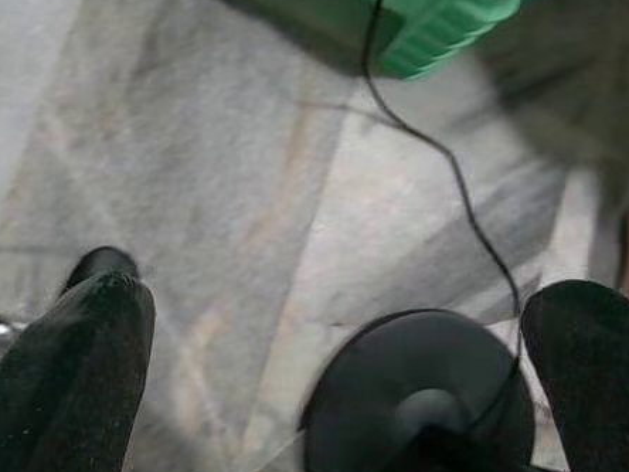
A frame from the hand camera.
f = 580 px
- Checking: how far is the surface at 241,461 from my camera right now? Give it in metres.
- 0.643 m from the camera.
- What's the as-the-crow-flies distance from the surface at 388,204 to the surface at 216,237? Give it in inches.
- approx 8.3 in
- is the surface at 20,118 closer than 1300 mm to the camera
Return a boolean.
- true
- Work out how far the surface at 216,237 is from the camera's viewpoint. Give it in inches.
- Around 25.2 in.
